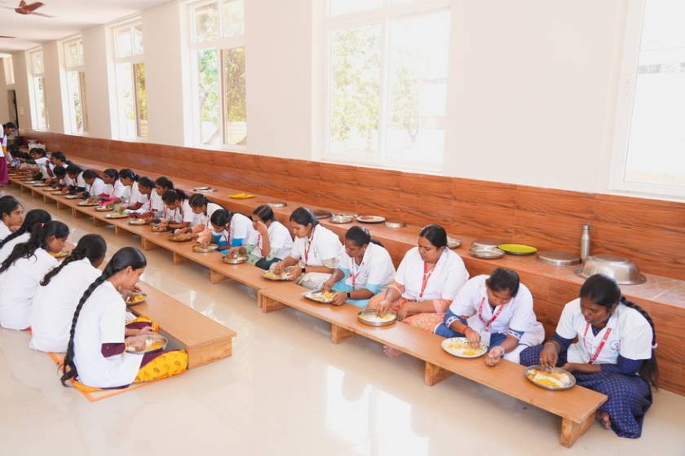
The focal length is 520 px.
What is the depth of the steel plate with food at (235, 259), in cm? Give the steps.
Opposite edges: (221, 259), (248, 258)
True size ≈ 27.1 cm
Apparent size = √((248 - 221)² + (259 - 258)²) = 27 px
Distance = focal length · true size / apparent size = 520 · 27.1 / 27 = 521.9 cm
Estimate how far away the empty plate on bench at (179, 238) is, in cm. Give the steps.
Opposite edges: (168, 238), (193, 237)
True size ≈ 29.9 cm
Apparent size = √((193 - 168)² + (238 - 237)²) = 25 px
Distance = focal length · true size / apparent size = 520 · 29.9 / 25 = 621.9 cm
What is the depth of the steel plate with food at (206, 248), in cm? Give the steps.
Opposite edges: (192, 247), (217, 249)
True size ≈ 27.6 cm
Apparent size = √((217 - 192)² + (249 - 247)²) = 25 px
Distance = focal length · true size / apparent size = 520 · 27.6 / 25 = 574.1 cm
